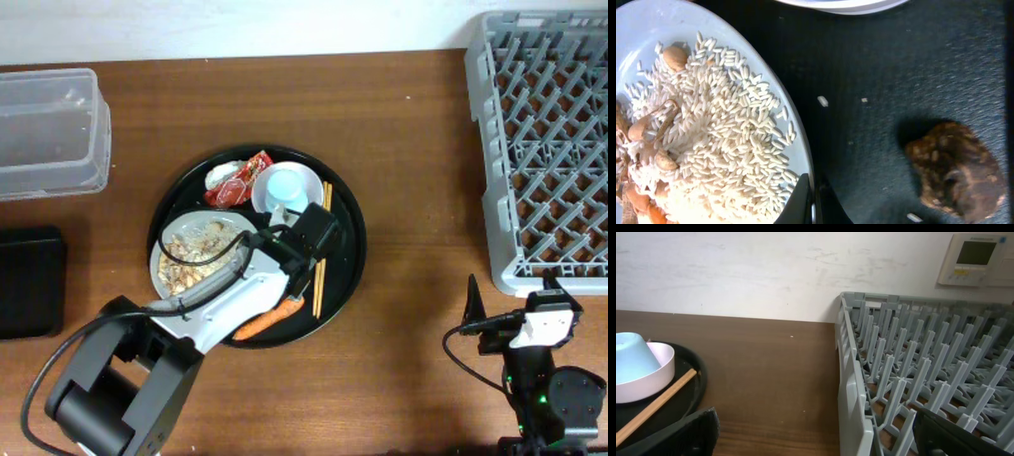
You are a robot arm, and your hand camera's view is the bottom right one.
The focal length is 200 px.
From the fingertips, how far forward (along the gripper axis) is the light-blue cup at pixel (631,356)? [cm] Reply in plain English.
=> Along the gripper's pointing direction, the light-blue cup at pixel (631,356) lies ahead of the fingertips by 18.6 centimeters.
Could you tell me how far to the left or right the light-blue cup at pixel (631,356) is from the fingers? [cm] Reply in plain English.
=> Lining my fingers up with the light-blue cup at pixel (631,356) takes a sideways move of 26.9 centimeters to the left.
